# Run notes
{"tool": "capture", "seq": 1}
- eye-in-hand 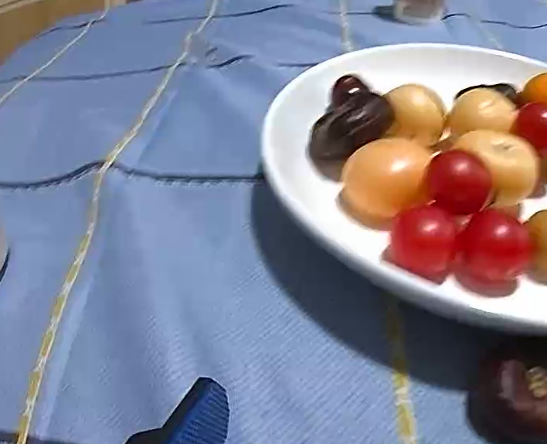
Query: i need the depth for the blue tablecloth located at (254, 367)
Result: 0.175 m.
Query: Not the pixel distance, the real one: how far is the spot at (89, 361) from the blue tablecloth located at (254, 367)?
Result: 0.071 m.
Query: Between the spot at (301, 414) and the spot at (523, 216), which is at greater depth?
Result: The spot at (523, 216).
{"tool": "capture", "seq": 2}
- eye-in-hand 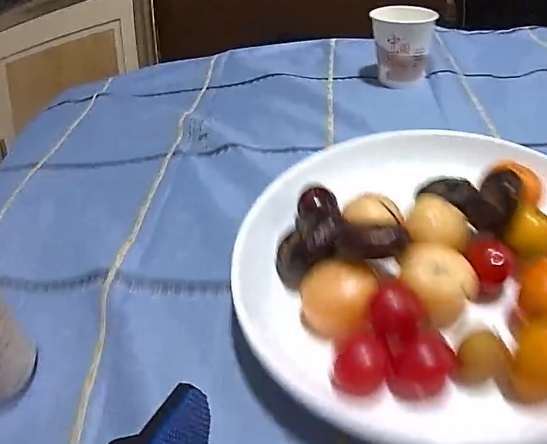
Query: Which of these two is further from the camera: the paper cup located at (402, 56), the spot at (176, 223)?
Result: The paper cup located at (402, 56).
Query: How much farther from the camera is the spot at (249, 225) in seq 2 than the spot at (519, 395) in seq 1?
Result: 0.159 m.
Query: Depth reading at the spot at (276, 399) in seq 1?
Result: 0.164 m.
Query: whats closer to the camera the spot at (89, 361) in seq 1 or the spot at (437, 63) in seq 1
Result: The spot at (89, 361) in seq 1.
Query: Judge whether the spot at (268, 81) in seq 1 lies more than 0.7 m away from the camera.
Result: No.
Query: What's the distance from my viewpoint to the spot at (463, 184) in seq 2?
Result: 0.292 m.
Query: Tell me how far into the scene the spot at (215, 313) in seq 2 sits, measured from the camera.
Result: 0.293 m.
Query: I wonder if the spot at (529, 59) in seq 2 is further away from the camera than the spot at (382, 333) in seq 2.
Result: Yes.
